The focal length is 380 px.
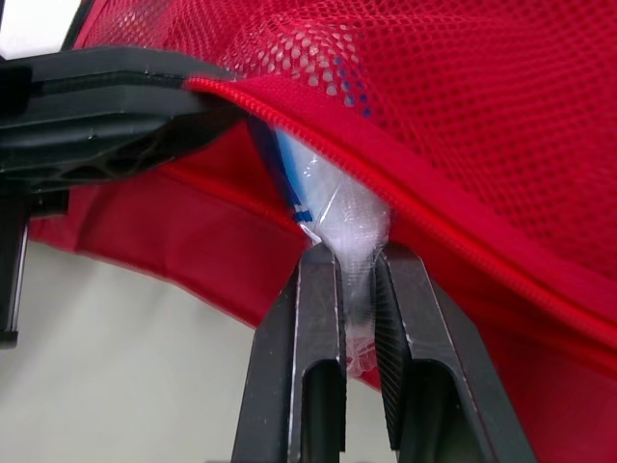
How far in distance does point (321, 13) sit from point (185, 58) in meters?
0.039

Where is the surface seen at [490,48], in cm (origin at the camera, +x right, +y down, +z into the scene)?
(5.2, -5.2, 10.6)

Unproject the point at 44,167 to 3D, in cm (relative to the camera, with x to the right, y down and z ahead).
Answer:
(-6.5, -1.6, 9.2)

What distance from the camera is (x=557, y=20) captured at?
0.365 ft

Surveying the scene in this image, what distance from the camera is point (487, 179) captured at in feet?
0.324

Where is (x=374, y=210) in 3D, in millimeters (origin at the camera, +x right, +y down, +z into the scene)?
(14, -5, 81)

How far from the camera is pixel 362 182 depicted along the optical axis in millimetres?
75

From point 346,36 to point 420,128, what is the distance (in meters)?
0.031

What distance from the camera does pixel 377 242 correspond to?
81 mm

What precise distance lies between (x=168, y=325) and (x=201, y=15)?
0.410 ft

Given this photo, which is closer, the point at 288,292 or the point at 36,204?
the point at 288,292

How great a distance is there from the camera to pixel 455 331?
0.208 ft

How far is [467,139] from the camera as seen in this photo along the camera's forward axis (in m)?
0.101

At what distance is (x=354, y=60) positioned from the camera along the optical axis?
9.6cm

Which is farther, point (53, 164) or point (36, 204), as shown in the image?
point (36, 204)

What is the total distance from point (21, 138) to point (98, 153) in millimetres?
20

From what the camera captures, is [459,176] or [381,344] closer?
[381,344]

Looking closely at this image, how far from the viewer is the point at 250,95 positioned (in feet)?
0.252

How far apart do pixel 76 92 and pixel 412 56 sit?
0.278 ft

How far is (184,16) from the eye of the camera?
0.135 m
